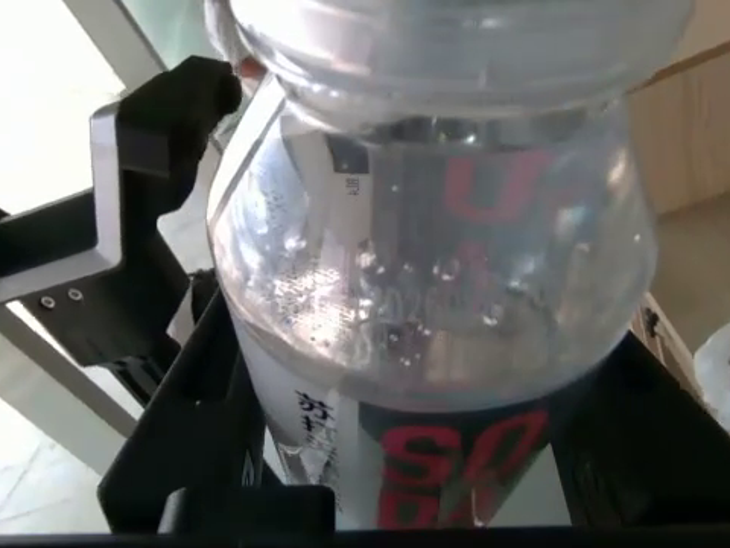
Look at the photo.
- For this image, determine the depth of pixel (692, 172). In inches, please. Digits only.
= 32.5
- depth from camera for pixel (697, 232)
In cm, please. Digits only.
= 85.5
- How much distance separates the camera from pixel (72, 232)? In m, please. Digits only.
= 0.261
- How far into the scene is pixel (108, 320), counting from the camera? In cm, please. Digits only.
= 28.1
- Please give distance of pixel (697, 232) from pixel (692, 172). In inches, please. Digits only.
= 4.1
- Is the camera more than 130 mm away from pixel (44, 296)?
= yep
